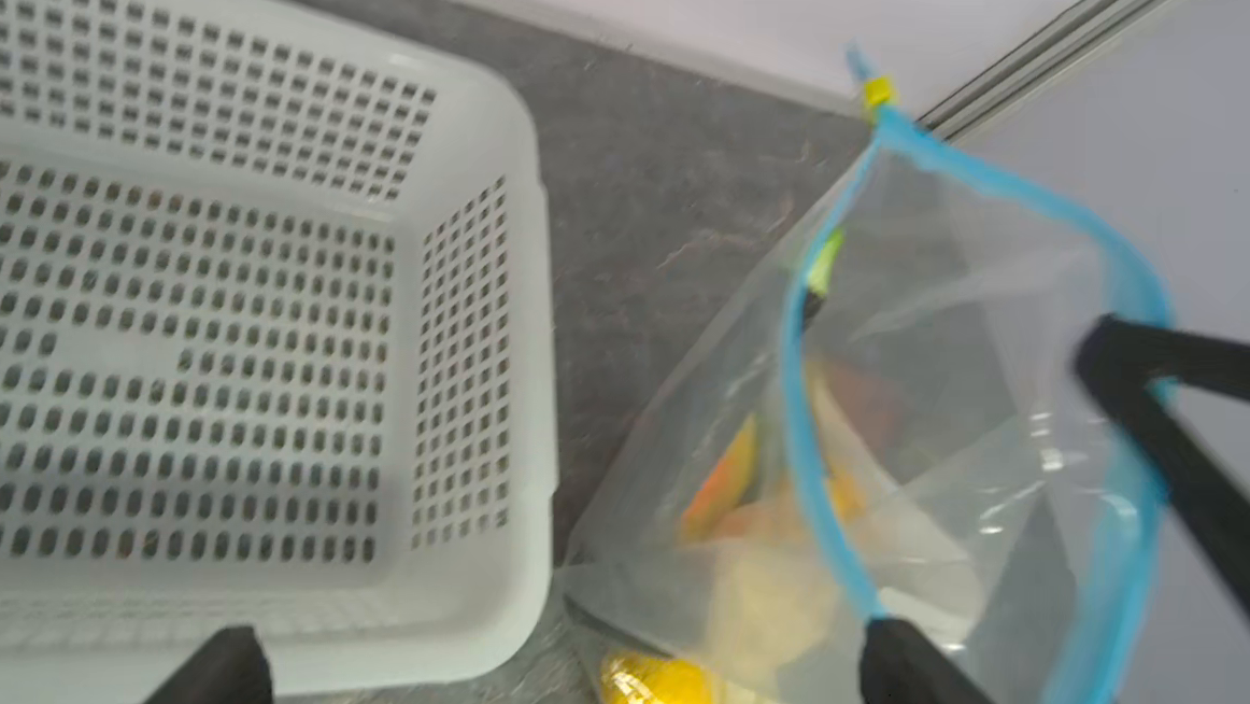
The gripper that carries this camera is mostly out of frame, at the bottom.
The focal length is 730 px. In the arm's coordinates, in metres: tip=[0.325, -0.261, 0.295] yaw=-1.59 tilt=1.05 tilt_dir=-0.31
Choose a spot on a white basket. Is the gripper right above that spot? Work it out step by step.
White basket: at (538, 349)
Spot straight below the gripper: (247, 697)
Error right in the image ≈ 0.088 m
Error up in the image ≈ 0.128 m
Image right, in the arm's axes = (cos(yaw), sin(yaw)) = (cos(-1.59), sin(-1.59)) = (-0.019, -1.000)
Image up, in the arm's axes = (-sin(yaw), cos(yaw)) = (1.000, -0.019)
Move = error right × image right + error up × image up = 0.088 × (-0.019, -1.000) + 0.128 × (1.000, -0.019) = (0.126, -0.090) m
Goal = tip + move = (0.325, -0.261) + (0.126, -0.090) = (0.451, -0.351) m
Length of the move = √(0.126² + (-0.090)²) = 0.155 m
Lined up (within 0.02 m)? 0.155 ≥ 0.02, so no
